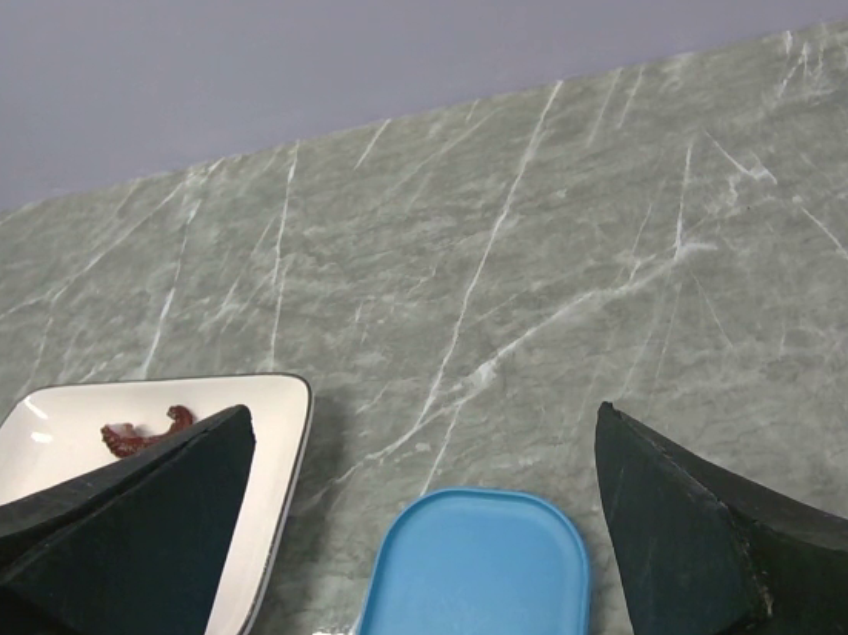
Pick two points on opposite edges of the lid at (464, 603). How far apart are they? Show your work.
True size ≈ 10.4 cm
Edge pixels: (365, 603), (588, 603)
Size in pixels = 588 − 365 = 223 px
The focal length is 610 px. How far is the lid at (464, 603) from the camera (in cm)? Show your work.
Distance from the camera = focal length × true size / size in pixels = 610 × 10.4 / 223 = 28.4 cm
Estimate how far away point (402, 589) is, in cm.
28.6
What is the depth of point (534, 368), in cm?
33.9
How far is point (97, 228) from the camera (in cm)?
59.2
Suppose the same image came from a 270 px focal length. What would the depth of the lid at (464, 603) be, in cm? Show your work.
Distance from the camera = focal length × true size / size in pixels = 270 × 10.4 / 223 = 12.6 cm
